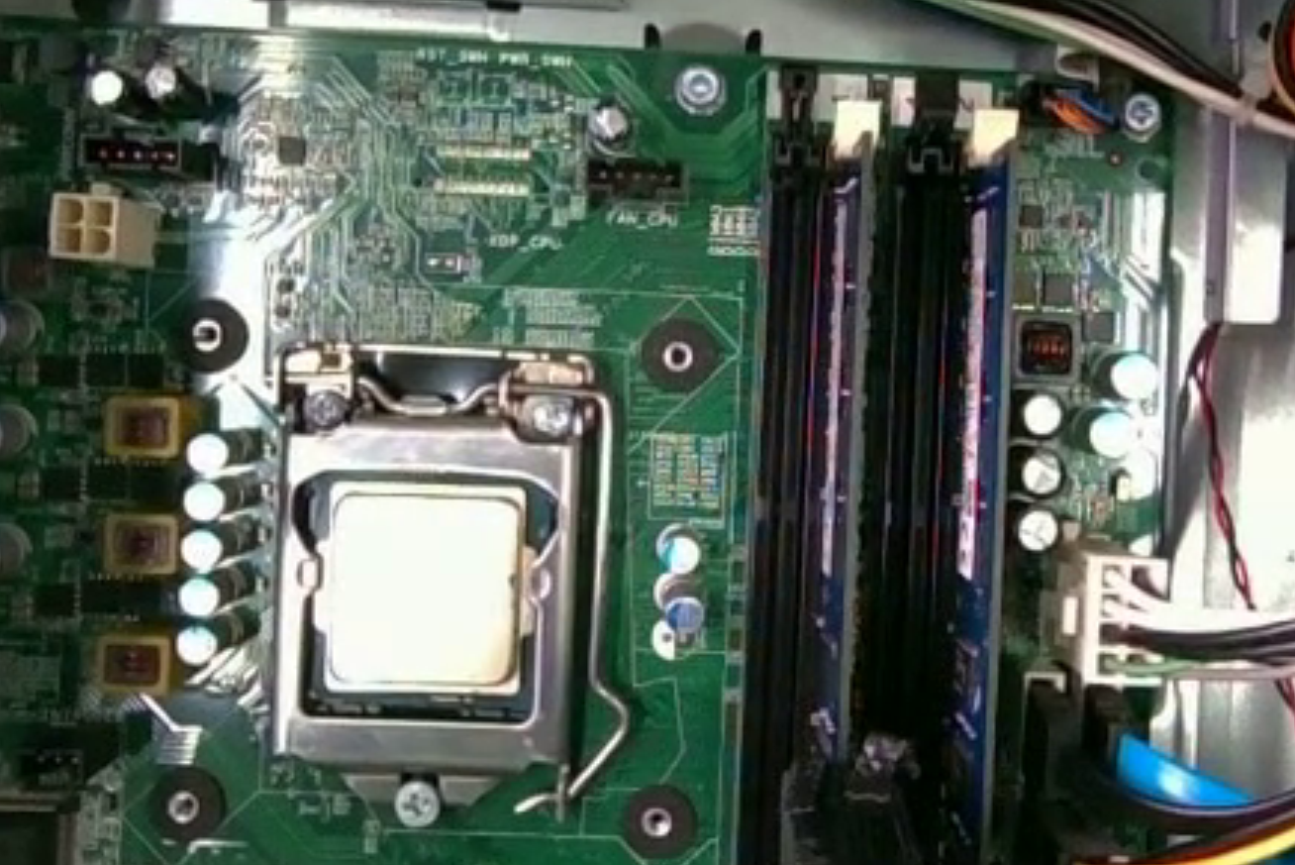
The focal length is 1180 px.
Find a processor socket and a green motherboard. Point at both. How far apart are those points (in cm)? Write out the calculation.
Processor socket: pixel (423, 587), depth ≈ 18.3 cm
Green motherboard: pixel (449, 191), depth ≈ 19.0 cm
Gap across the image ≈ 6.2 cm
Depth gap = 19.0 - 18.3 = 0.7 cm
Straight-line distance = √(gap across the image² + depth gap²) = √(6.2² + 0.7²) = 6.2 cm
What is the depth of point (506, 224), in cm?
19.0
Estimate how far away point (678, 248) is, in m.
0.191
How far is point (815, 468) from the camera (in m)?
0.186
